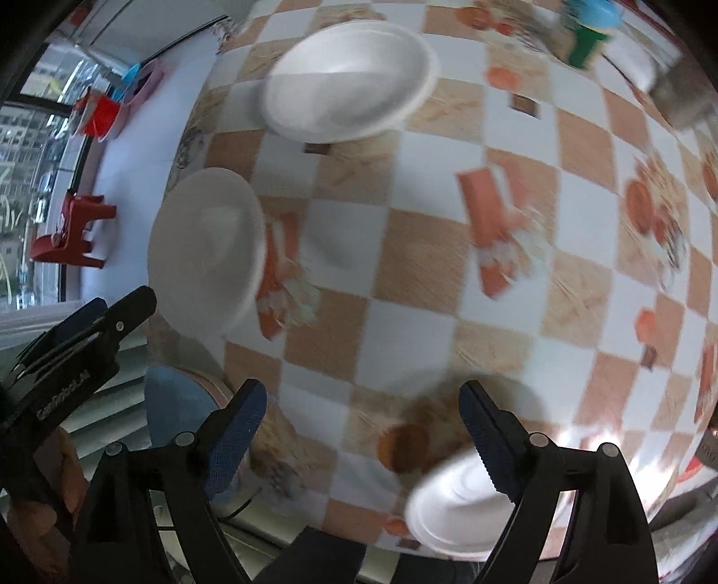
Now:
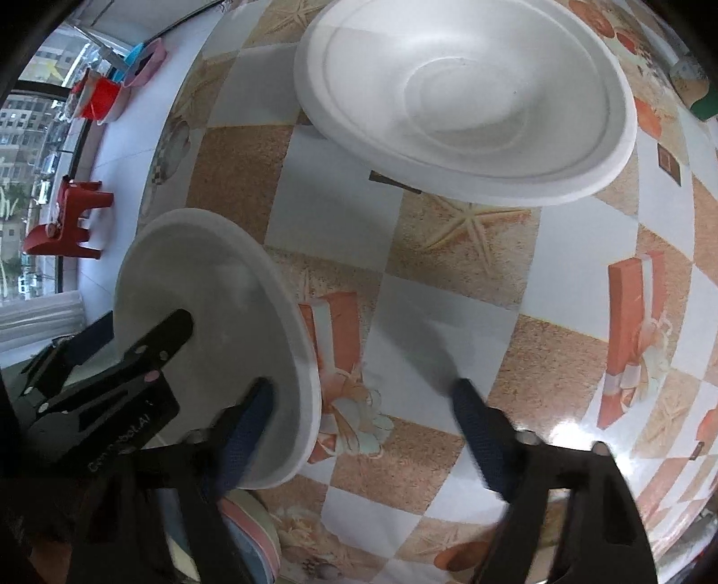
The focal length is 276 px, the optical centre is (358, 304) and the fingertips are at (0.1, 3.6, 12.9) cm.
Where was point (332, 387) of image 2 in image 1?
[283, 270]
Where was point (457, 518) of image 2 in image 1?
[382, 386]
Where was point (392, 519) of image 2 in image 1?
[332, 393]
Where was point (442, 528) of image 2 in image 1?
[372, 401]
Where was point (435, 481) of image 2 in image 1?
[355, 340]
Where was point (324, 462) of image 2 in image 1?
[278, 335]
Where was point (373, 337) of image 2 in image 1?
[306, 235]
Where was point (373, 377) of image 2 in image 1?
[306, 260]
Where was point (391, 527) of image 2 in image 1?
[333, 403]
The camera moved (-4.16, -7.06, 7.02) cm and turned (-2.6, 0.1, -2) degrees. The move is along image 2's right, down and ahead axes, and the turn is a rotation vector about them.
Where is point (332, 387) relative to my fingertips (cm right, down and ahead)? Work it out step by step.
Same point in image 1: (283, 270)
Lens distortion: small
Without the rotation = (283, 270) rotated by (2.6, -0.1, 2) degrees = (283, 255)
Disparity in y = 255 - 387 = -132 px
Pixels from centre = 255 - 304 = -49 px
Depth = (focal length * move down - pixels from centre * move ahead) / disparity = (276 * (-7.06) - (-49) * 7.02) / (-132) = (-1948.56 - (-343.98)) / (-132) = -1604.58 / (-132) = 12.2 cm
Right of the camera = (x - centre x) * depth / focal length = (332 - 358) * 12.2 / 276 = -1.1 cm
Down from the camera = (y - centre y) * depth / focal length = (387 - 304) * 12.2 / 276 = 3.7 cm
From the fingertips = (right, down, depth) - fingertips = (-1.1, 3.7, 12.2) - (0.1, 3.6, 12.9) = (-1.2, 0.1, -0.7) cm
If I closed now, would that point be between the fingertips? yes
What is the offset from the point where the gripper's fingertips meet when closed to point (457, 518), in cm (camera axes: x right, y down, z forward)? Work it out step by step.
Same point in image 1: (382, 386)
Lens distortion: too large to triangulate
Estimated depth ~ 11.2 cm
Right of the camera ~ 5.5 cm
Down from the camera ~ 12.0 cm
From the fingertips = (right, down, depth) - fingertips = (5.5, 12.0, 11.2) - (0.1, 3.6, 12.9) = (5.4, 8.4, -1.7) cm
If I closed now, would that point be between the fingertips? no
